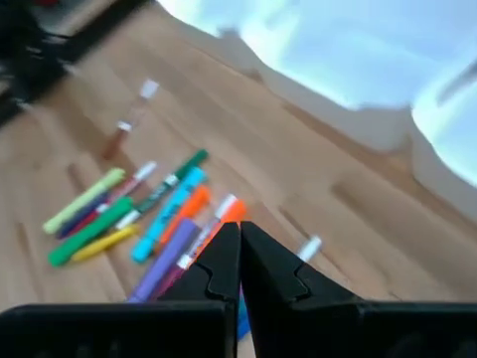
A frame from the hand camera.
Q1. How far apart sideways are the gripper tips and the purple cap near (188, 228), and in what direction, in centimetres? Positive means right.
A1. -3.3

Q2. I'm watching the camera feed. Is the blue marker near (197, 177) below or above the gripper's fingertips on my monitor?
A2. above

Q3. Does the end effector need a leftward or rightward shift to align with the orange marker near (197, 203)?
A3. left

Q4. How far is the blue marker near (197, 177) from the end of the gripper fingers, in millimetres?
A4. 254

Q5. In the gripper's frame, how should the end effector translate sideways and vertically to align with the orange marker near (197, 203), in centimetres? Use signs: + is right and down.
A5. -2.5, 9.0

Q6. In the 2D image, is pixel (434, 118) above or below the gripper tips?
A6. above

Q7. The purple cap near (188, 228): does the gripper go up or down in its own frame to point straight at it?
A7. down

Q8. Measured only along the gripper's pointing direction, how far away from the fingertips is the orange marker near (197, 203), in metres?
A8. 0.220

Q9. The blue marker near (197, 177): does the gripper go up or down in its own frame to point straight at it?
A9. down

